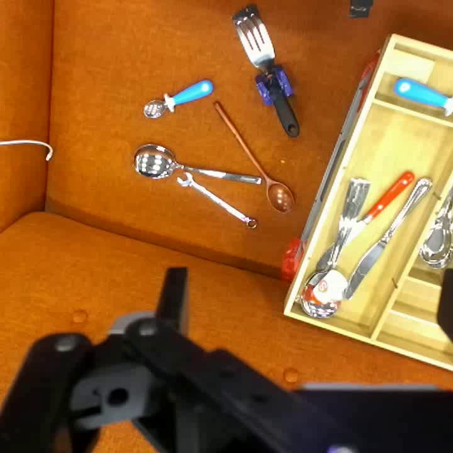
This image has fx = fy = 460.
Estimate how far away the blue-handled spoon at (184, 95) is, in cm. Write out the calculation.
Real size ≈ 13.3 cm
Opposite edges: (144, 112), (212, 84)
Size in the image = √((212 − 144)² + (112 − 84)²) = 74 px
Depth = focal length × real size / size in the image = 460 × 13.3 / 74 = 82.7 cm
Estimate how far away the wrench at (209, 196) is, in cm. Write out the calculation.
Real size ≈ 16.0 cm
Opposite edges: (185, 179), (254, 228)
Size in the image = √((254 − 185)² + (228 − 179)²) = 85 px
Depth = focal length × real size / size in the image = 460 × 16.0 / 85 = 86.6 cm
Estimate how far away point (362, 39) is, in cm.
74.7
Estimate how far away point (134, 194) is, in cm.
88.9
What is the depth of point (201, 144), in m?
0.835
